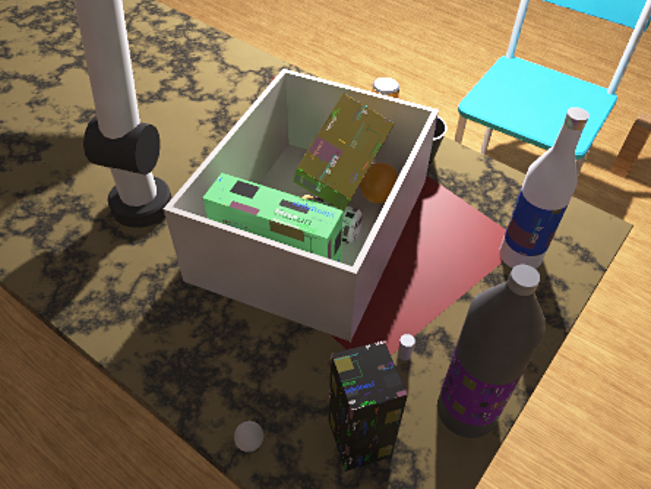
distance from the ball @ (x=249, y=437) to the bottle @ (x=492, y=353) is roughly 338mm
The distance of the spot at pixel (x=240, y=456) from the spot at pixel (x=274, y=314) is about 235mm.
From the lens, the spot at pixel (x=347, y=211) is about 1013mm away.
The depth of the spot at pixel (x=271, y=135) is 1130mm.
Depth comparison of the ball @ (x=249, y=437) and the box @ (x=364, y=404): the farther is the ball.
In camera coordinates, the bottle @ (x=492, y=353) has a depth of 655mm.
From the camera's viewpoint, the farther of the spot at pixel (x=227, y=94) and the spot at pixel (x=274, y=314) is the spot at pixel (x=227, y=94).
